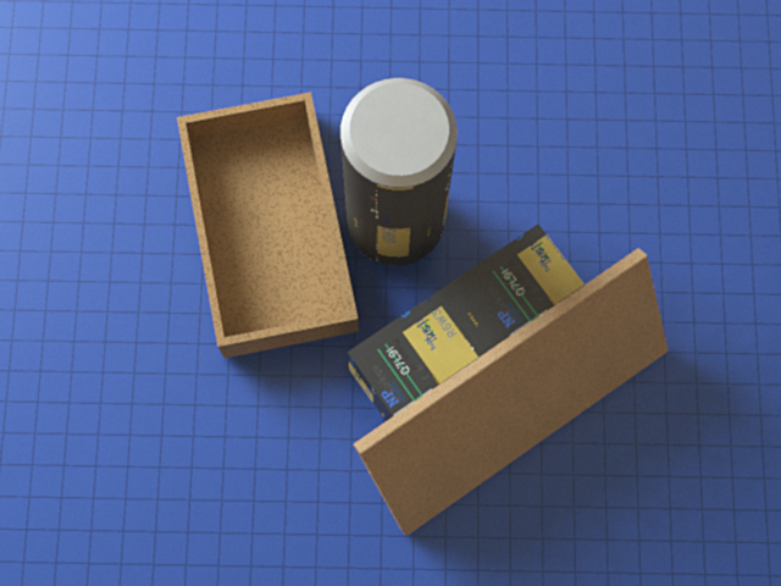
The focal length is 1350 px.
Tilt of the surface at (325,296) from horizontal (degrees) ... 0
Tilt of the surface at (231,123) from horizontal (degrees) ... 90
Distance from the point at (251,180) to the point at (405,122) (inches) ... 6
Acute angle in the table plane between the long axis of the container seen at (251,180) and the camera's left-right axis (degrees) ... 78
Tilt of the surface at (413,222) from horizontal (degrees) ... 90
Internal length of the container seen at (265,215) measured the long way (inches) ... 5
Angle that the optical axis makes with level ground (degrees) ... 75
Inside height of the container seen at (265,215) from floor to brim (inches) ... 1
